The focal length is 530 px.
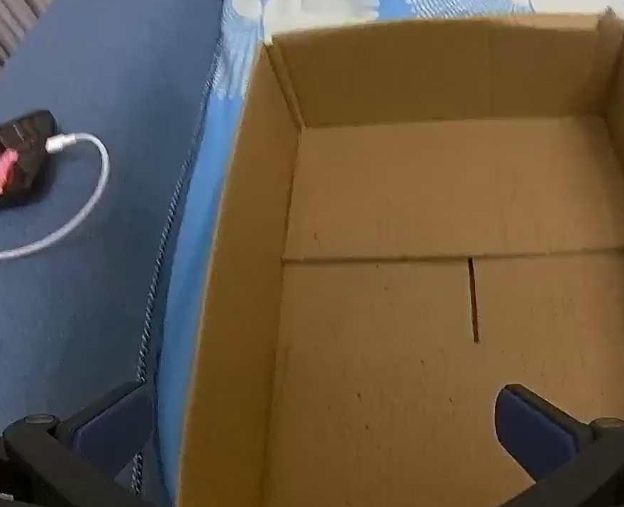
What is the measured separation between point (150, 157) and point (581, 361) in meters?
0.357

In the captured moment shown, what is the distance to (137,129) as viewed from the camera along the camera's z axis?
1.313 feet

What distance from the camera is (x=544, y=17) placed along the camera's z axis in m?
0.329

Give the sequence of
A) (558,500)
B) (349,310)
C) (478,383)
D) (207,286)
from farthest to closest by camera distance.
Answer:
(349,310) > (478,383) > (207,286) > (558,500)

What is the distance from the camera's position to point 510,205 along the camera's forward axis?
372mm

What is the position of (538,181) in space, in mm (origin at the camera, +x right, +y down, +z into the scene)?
(173, -55, 376)

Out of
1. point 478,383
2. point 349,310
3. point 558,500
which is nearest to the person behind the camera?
point 558,500

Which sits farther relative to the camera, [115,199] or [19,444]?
[115,199]

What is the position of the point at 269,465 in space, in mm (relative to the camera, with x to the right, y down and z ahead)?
(-27, 133, 313)

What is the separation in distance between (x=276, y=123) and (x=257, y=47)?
5.9cm

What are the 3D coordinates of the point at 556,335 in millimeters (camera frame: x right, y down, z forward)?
(160, 54, 318)

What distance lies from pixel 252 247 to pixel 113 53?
0.771 feet

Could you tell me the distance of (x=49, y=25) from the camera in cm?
44.4

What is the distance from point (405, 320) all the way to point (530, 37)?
22.4 cm

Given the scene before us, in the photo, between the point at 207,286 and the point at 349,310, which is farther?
the point at 349,310

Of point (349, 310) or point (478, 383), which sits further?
point (349, 310)

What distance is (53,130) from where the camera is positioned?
0.335 meters

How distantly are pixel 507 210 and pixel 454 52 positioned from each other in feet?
0.407

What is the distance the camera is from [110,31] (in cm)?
43.0

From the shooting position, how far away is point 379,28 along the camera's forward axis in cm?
35.4

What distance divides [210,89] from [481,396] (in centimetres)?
40.6

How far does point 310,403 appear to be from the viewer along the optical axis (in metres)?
0.332

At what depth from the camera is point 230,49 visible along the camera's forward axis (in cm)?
55.0
